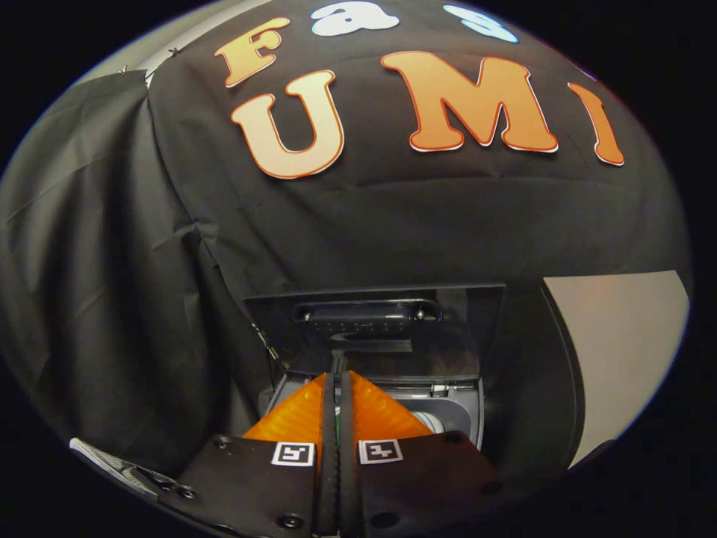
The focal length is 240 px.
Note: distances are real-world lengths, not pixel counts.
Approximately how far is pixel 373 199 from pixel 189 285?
60.4 centimetres

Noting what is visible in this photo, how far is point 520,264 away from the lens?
0.555 m

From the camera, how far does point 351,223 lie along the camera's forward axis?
2.038 feet

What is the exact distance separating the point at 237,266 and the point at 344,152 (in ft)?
1.735

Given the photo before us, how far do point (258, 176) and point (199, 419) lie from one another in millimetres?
987

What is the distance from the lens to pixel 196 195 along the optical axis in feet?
1.882

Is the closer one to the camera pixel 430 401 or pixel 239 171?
pixel 430 401

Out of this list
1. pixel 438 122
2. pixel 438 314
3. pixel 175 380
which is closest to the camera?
pixel 438 314

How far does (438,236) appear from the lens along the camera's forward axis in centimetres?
58.2

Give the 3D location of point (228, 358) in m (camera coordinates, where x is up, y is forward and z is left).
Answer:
(-0.385, 0.746, 0.481)

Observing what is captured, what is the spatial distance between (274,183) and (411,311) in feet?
1.775

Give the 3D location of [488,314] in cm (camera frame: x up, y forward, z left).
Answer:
(-6.5, 26.6, -16.4)

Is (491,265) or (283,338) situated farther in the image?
(491,265)

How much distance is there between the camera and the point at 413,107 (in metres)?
0.399

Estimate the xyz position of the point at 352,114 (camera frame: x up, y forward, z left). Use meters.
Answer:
(0.403, 0.439, 0.004)

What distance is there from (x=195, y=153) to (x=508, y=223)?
90.7 cm

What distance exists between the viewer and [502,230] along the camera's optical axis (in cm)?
52.3

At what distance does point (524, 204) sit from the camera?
1.522ft

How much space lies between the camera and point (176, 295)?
0.560 meters

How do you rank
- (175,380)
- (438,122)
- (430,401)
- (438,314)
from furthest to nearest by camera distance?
(175,380), (438,122), (430,401), (438,314)

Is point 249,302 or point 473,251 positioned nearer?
point 249,302

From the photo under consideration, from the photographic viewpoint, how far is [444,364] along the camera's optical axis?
32.7cm

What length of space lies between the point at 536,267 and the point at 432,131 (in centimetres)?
49.0
